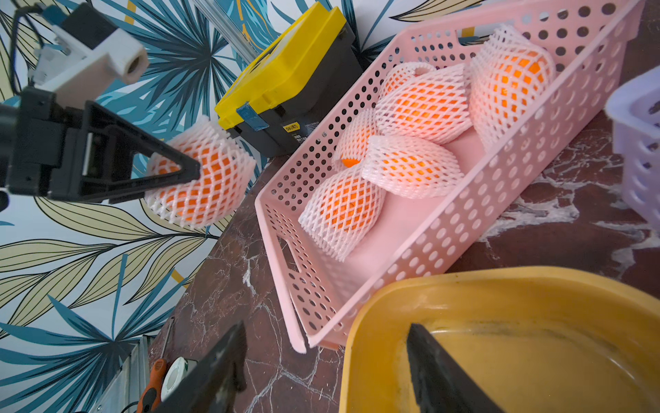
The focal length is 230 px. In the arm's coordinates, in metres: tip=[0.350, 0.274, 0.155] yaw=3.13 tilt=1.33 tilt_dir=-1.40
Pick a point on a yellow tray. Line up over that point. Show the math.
Yellow tray: pixel (551, 334)
Going straight down, the gripper lands at: (437, 394)
Error right in the picture ~ 0.083 m
Error up in the picture ~ 0.022 m
Picture right, in the arm's axes = (cos(yaw), sin(yaw)) = (cos(3.13), sin(3.13)) = (-1.000, 0.012)
Picture up, in the arm's axes = (-sin(yaw), cos(yaw)) = (-0.012, -1.000)
Move = error right * picture right + error up * picture up = 0.083 * (-1.000, 0.012) + 0.022 * (-0.012, -1.000) = (-0.083, -0.021) m
New position = tip + move = (0.350, 0.274) + (-0.083, -0.021) = (0.267, 0.253) m
Distance to move = sqrt((-0.083)**2 + (-0.021)**2) = 0.086 m
Lined up before the move (within 0.02 m)? 0.086 >= 0.02, so no
